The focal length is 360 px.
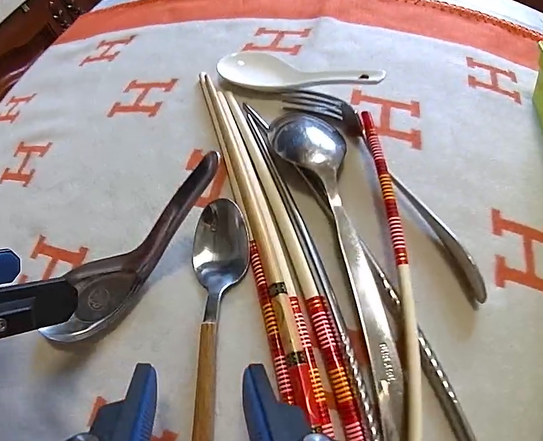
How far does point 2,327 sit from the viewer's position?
0.305 ft

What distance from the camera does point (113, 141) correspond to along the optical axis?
23.0 cm

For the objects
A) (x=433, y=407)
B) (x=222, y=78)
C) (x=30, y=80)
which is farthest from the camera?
(x=30, y=80)

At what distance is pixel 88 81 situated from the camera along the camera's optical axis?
0.935ft

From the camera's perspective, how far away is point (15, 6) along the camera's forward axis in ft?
1.196

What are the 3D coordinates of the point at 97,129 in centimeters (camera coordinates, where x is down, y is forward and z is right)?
(-7.2, 24.2, -12.6)

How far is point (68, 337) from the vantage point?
5.86 inches

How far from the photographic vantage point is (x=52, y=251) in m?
0.189

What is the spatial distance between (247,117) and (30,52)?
463mm

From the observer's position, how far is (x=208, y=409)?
0.131m

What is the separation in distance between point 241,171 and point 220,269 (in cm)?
5.4

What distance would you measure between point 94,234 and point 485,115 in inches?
10.29

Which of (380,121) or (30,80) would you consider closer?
(380,121)

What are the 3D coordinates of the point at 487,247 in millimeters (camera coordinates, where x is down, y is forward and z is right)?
(9, 160, 111)

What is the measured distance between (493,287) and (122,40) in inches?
14.72

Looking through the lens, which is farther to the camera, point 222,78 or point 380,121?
point 222,78

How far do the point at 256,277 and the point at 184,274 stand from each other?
36mm

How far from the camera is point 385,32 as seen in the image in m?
0.264

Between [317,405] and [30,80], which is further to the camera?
[30,80]

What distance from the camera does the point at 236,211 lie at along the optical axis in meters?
0.174

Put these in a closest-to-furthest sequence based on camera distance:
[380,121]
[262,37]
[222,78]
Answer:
[380,121], [222,78], [262,37]

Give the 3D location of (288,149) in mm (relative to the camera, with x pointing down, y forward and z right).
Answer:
(-38, 189, 10)

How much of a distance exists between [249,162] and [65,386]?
153 mm
